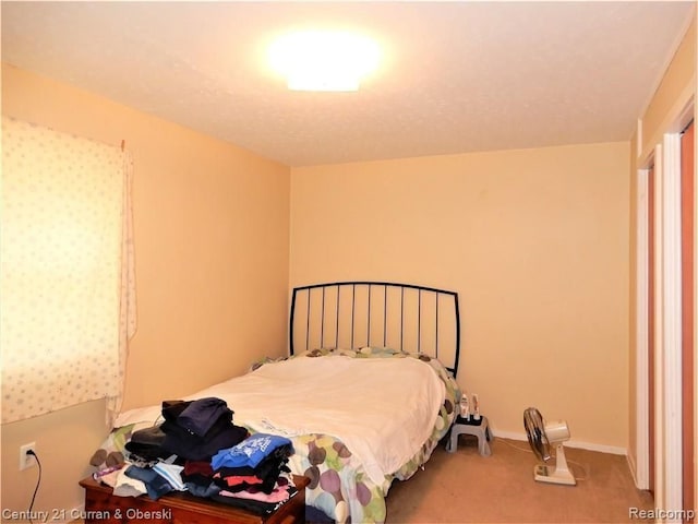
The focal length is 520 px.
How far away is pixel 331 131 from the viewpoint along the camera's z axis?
365 cm

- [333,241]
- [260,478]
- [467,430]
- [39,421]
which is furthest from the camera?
[333,241]

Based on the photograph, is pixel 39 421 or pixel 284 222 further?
pixel 284 222

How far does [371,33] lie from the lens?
2113mm

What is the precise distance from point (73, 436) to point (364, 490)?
5.26ft

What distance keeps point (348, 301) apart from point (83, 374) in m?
2.46

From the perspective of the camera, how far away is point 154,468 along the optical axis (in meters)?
2.35

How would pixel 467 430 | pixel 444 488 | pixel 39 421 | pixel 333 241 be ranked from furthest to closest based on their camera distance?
pixel 333 241, pixel 467 430, pixel 444 488, pixel 39 421

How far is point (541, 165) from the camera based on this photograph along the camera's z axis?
163 inches

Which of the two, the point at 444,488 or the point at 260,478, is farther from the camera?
the point at 444,488

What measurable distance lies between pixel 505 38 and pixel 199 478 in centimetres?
229

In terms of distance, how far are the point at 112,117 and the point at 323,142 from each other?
152 cm

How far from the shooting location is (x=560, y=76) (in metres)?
2.59

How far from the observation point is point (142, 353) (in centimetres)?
323

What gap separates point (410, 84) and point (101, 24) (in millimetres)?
1451

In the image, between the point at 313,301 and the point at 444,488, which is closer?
the point at 444,488

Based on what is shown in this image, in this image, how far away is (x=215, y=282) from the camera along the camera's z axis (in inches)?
155

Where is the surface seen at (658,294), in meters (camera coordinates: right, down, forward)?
(1.55, 0.16, 2.60)

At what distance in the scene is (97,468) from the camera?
9.41 ft

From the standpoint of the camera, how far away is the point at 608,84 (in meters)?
2.71

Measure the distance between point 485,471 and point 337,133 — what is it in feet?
8.38

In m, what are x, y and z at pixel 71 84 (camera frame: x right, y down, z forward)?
(-1.48, -0.94, 2.75)

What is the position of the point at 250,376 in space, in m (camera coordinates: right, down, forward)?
(-0.75, 0.86, 3.91)
